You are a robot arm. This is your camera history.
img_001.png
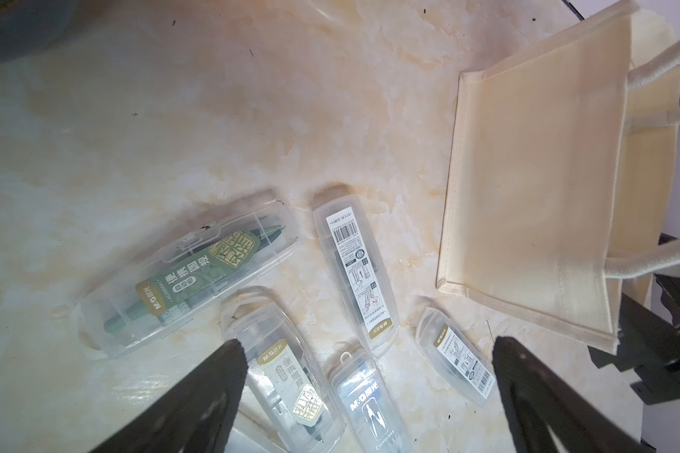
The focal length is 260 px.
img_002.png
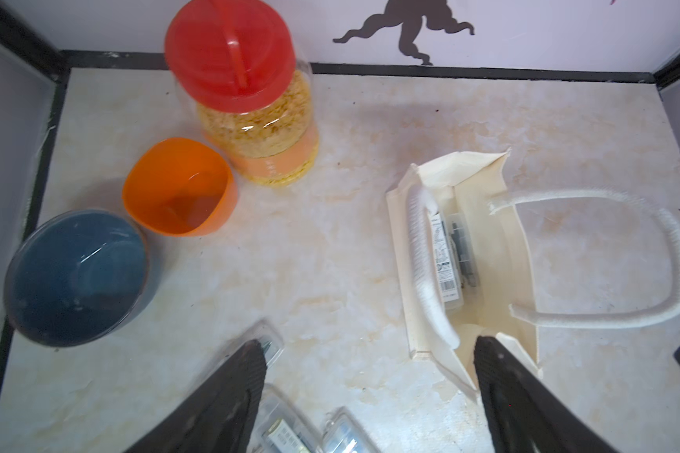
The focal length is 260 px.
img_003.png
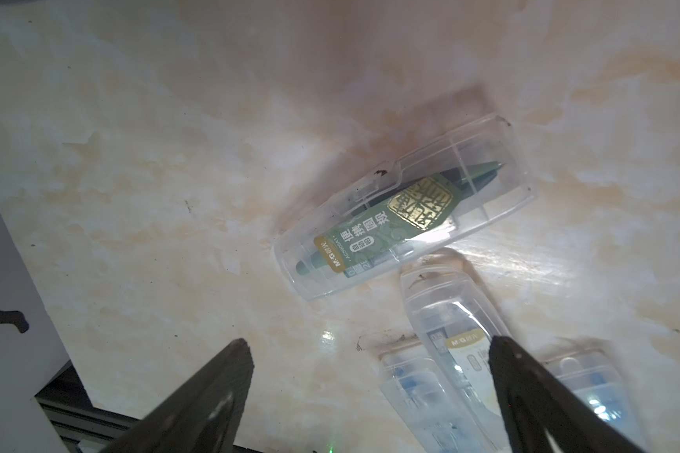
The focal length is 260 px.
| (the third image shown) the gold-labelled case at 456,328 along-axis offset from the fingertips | 5 centimeters. |
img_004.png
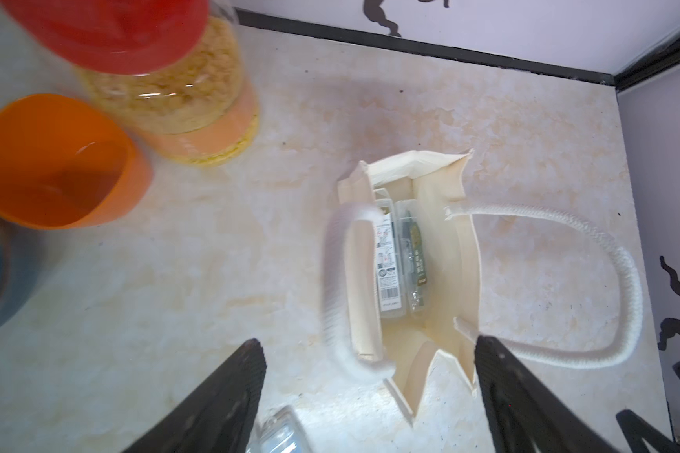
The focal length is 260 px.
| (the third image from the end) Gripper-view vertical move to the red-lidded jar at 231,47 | Up. |
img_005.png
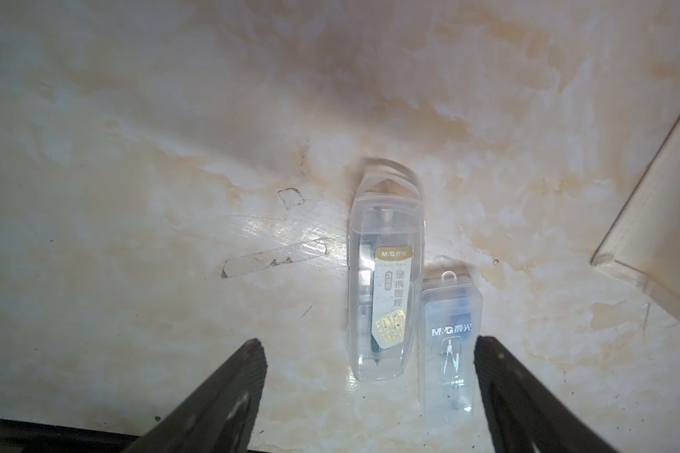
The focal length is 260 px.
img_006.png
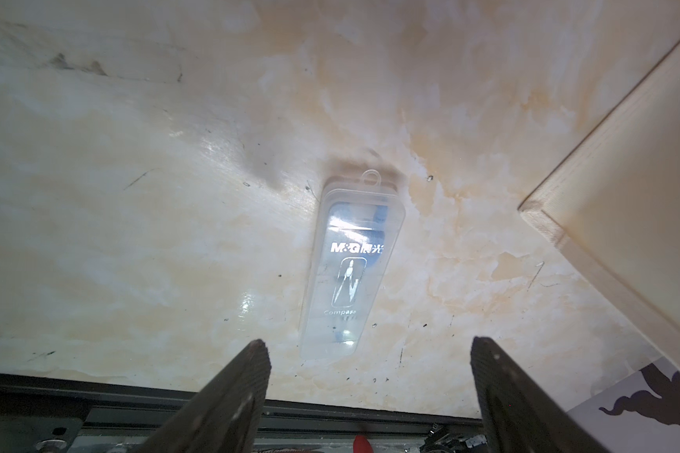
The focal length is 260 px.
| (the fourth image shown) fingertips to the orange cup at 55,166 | 40 centimeters. |
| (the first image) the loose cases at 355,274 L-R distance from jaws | 1 centimeter to the left. |
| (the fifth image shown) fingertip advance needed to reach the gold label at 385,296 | 6 centimeters. |
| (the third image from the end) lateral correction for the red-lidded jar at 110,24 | Left. |
